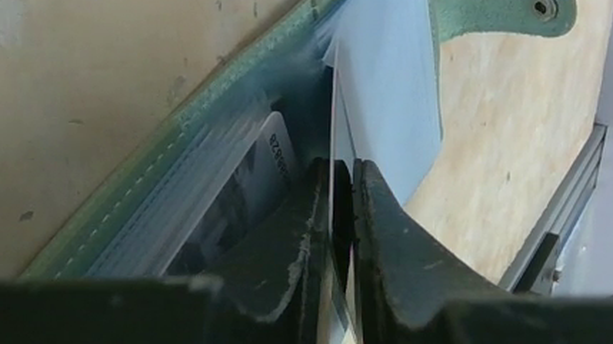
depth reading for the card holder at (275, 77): 14 centimetres
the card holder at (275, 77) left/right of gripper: left
